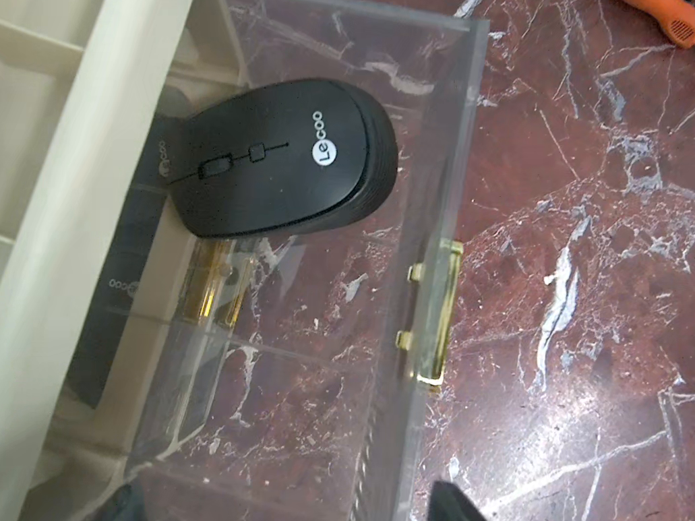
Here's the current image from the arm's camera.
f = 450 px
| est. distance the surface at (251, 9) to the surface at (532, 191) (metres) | 0.286 |
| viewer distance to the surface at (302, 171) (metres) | 0.179 |
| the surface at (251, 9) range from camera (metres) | 0.161 |
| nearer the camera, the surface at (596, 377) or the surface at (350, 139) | surface at (350, 139) |
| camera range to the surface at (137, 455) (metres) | 0.192 |
